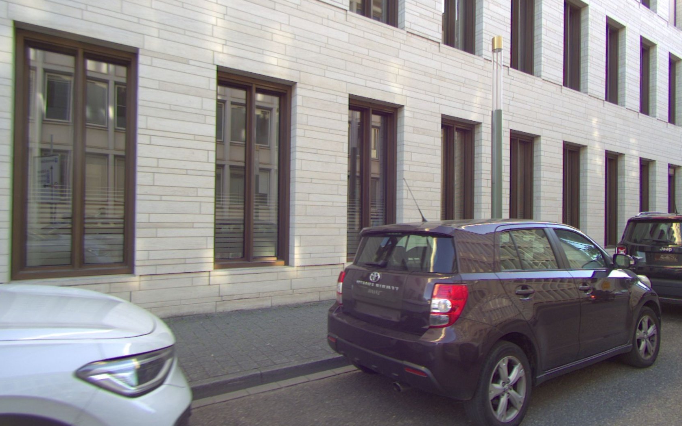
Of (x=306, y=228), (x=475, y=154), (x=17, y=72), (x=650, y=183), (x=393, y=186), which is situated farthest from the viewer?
(x=650, y=183)

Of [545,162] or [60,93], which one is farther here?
[545,162]

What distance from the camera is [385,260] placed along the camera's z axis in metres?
3.36

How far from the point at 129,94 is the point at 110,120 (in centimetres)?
534

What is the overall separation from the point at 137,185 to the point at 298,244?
8.56ft

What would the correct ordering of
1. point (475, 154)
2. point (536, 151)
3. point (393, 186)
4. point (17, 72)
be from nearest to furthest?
point (17, 72) → point (393, 186) → point (475, 154) → point (536, 151)

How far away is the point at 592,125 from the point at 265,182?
10273 millimetres

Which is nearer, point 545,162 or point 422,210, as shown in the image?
point 422,210

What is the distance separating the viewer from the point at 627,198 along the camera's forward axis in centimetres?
1348

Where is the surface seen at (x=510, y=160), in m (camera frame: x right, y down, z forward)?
(4.47, -1.32, 10.56)

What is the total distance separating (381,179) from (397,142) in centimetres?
80

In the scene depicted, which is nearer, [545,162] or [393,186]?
[393,186]

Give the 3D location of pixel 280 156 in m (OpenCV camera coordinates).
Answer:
(-1.06, -0.96, 7.05)

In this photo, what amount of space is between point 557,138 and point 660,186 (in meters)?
7.15

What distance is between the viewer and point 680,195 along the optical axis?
16.0m

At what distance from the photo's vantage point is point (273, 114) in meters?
7.20

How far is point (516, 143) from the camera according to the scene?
1107 cm

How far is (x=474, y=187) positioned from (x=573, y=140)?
4597 millimetres

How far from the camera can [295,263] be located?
22.4 feet

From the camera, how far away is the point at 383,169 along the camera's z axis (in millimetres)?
8355

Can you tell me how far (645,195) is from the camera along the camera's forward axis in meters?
14.7

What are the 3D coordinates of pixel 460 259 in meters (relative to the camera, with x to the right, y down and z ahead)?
(0.87, 0.33, 2.91)

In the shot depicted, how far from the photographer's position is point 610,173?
44.1 feet
